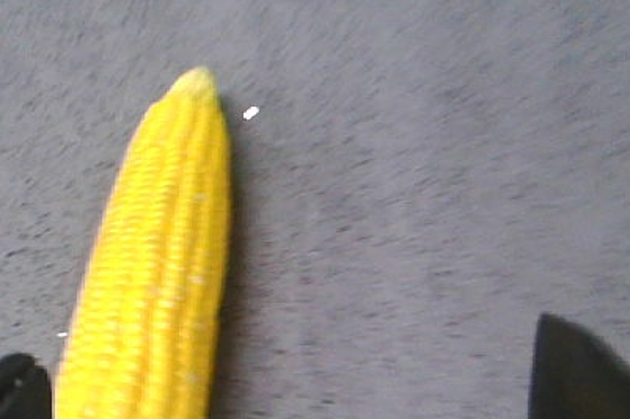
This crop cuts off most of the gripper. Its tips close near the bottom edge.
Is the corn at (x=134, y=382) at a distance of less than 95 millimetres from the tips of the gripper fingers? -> No
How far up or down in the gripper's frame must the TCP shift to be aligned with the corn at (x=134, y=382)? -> Down by 63 millimetres
